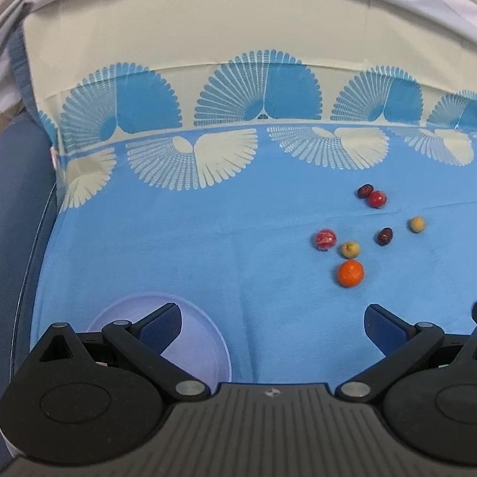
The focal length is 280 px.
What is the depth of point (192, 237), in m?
0.424
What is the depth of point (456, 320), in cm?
34.7
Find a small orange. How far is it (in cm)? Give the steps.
Position in the image: (351, 272)
Endpoints: (350, 259), (350, 287)
Size in the image = 287 - 259 = 28 px
Physical size ~ 3.8 cm
Depth = focal length * physical size / size in the image = 280 * 3.8 / 28 = 38.0 cm
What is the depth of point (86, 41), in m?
0.345
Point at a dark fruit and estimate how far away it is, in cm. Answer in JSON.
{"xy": [384, 236], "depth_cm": 41.9}
